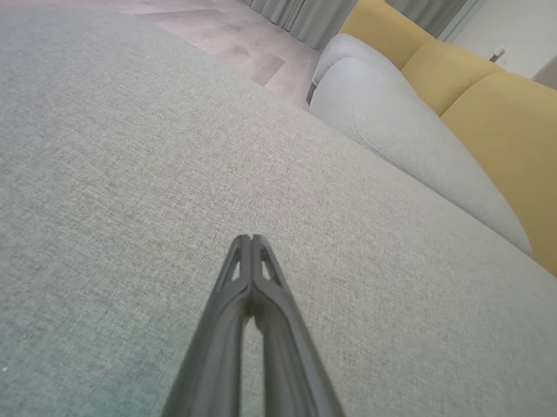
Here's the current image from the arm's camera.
Query: What depth does the camera see the surface at (x=354, y=222) at?
Options: 421 mm | 234 mm
Result: 234 mm
Query: What depth does the camera see the surface at (x=507, y=52) at?
Options: 4737 mm | 2994 mm | 7495 mm | 1892 mm
Result: 1892 mm
Query: What depth does the camera see the surface at (x=454, y=375) at?
Options: 180 mm | 358 mm
Result: 180 mm
Query: What depth does the camera see the surface at (x=459, y=37) at?
Options: 4883 mm | 2647 mm
Result: 2647 mm
Query: What depth does the camera see the surface at (x=16, y=144) at?
Options: 265 mm | 134 mm
Result: 134 mm
Query: What depth does the camera see the surface at (x=499, y=91) at?
Options: 641 mm | 328 mm | 1256 mm
Result: 1256 mm
Query: Find the distance between the surface at (x=332, y=316) and the camera.
Options: 163 mm | 278 mm
Result: 163 mm
